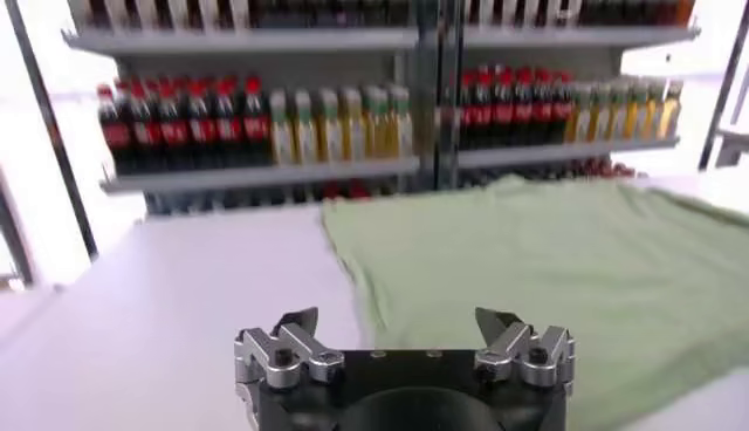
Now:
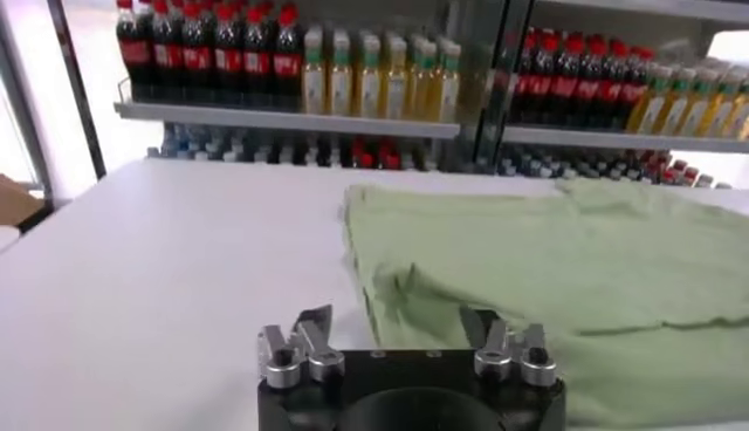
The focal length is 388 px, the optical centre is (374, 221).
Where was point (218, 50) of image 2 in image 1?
[193, 123]
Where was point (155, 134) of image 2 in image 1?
[138, 206]
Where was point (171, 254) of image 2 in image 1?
[189, 287]
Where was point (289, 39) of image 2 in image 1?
[256, 104]
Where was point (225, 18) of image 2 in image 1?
[197, 94]
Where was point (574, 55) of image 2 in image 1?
[506, 86]
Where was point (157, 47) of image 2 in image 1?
[137, 127]
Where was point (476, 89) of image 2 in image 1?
[428, 125]
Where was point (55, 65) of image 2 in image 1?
[32, 156]
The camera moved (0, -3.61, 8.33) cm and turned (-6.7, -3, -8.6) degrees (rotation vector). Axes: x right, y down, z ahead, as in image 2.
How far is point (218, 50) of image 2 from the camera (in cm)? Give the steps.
Match in image 1: (193, 123)
Lens distortion: small
With the camera's turn undone = (193, 123) rotated by (6.7, 3, 8.6) degrees = (231, 51)
Shift in x = 231 - 218 = 13 px
Pixels from centre = 231 - 374 = -143 px
Depth = (focal length * move right - pixels from centre * move ahead) / shift = (388 * 0 - (-143) * 8.33) / 13 = (0 - (-1191.19)) / 13 = 1191.19 / 13 = 91.6 cm
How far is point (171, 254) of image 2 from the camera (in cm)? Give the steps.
Match in image 1: (189, 287)
Lens distortion: small
With the camera's turn undone = (189, 287) rotated by (6.7, 3, 8.6) degrees = (211, 214)
Shift in x = 211 - 171 = 40 px
Pixels from centre = 211 - 374 = -163 px
Depth = (focal length * move right - pixels from centre * move ahead) / shift = (388 * 0 - (-163) * 8.33) / 40 = (0 - (-1357.79)) / 40 = 1357.79 / 40 = 33.9 cm
